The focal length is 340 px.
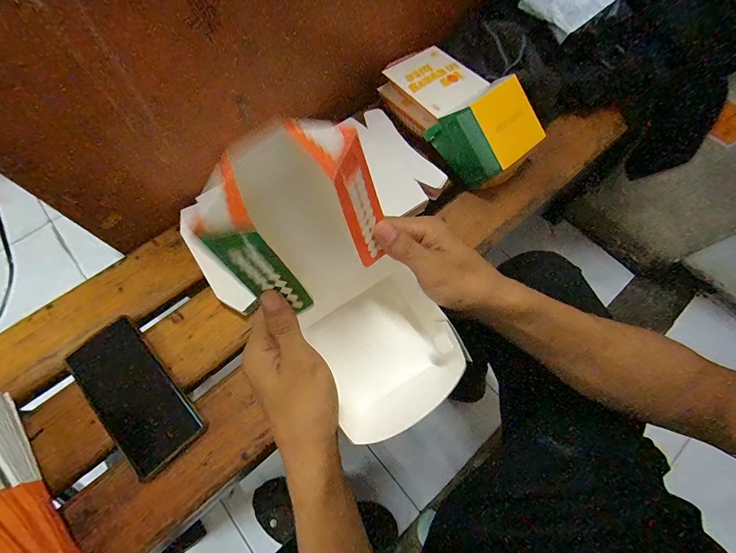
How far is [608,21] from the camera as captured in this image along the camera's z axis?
457 mm

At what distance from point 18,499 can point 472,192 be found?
0.572 metres

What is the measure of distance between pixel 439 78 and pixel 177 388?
0.506m

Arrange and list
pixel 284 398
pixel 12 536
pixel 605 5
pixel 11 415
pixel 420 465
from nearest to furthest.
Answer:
pixel 284 398 < pixel 12 536 < pixel 11 415 < pixel 605 5 < pixel 420 465

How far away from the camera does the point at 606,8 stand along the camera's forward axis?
0.451m

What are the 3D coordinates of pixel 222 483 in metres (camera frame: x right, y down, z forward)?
(-0.146, 0.208, 0.342)

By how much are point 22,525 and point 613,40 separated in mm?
838

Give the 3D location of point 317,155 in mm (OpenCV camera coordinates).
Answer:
(-26, -61, 172)

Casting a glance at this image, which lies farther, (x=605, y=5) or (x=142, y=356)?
(x=605, y=5)

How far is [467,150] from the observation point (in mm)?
433

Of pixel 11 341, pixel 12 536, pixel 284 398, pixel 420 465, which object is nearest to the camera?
pixel 284 398

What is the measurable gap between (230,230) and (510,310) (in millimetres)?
209

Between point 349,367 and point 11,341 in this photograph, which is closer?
point 349,367

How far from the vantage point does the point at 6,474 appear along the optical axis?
31.0cm

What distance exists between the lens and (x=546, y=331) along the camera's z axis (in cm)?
27.9

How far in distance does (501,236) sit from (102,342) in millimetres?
503

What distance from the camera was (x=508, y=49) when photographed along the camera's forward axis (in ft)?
1.564

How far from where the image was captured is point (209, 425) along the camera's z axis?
0.358 meters

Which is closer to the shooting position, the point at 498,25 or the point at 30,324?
the point at 30,324

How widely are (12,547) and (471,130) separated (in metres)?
0.578

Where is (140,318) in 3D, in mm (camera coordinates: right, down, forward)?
(-264, 49, 394)

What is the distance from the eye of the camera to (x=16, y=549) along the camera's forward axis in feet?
0.878

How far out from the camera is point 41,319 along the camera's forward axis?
0.405 m
